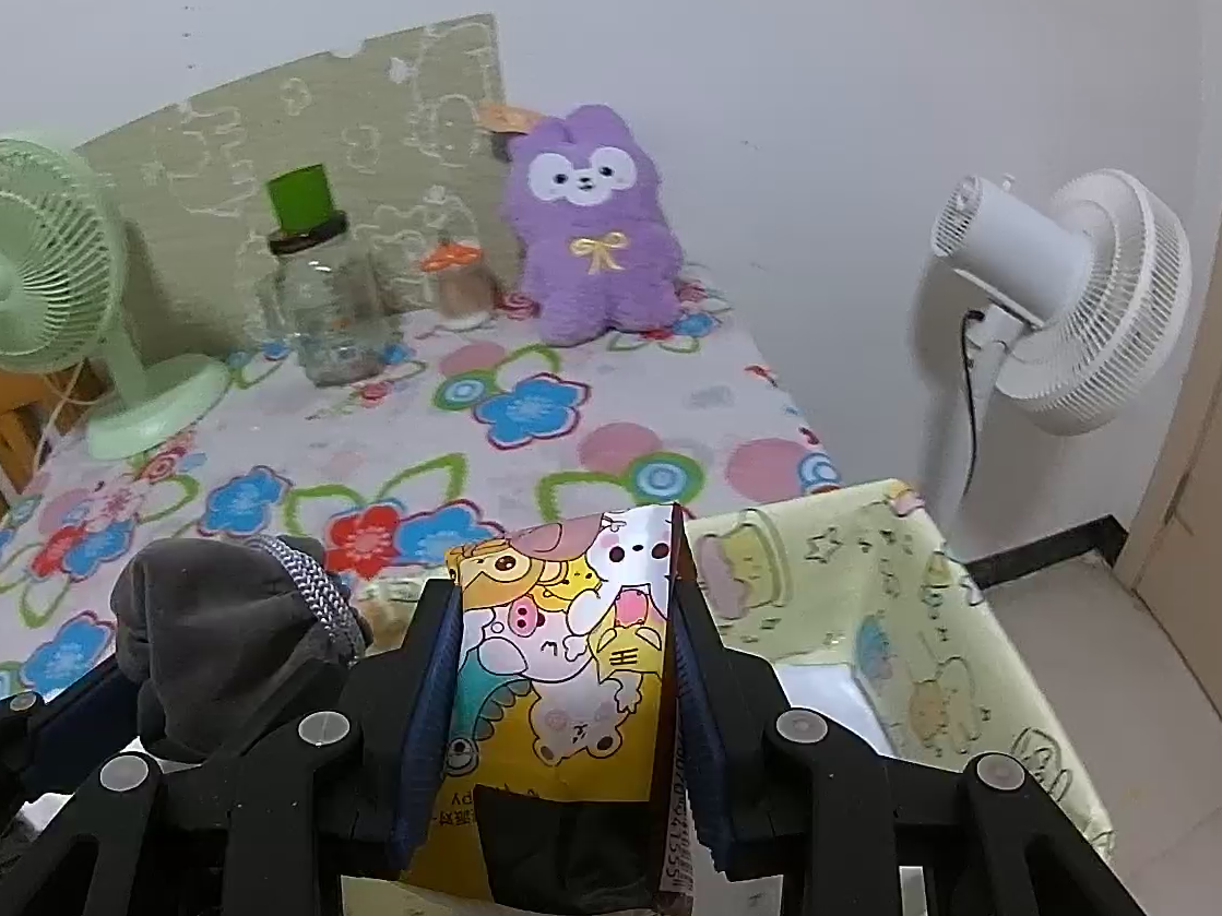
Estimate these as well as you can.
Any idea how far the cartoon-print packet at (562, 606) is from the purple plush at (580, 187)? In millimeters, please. Somewhere around 481 millimeters.
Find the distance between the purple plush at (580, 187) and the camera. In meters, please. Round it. Looks like 0.53 meters.
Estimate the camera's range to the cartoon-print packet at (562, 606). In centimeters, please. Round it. Somewhere near 11 centimeters.
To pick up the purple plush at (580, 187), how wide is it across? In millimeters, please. Probably around 119 millimeters.
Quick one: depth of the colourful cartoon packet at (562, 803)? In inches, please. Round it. Close to 3 inches.
